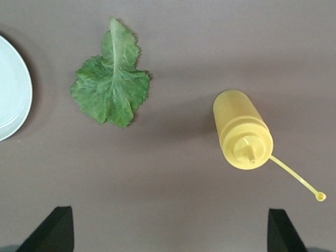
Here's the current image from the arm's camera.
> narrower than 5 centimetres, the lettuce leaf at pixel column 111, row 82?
no
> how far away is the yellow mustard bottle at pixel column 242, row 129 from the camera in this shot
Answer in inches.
approximately 15.5 inches
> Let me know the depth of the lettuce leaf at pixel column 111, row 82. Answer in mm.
approximately 527 millimetres
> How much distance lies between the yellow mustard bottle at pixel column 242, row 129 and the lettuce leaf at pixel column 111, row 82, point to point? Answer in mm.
approximately 240 millimetres
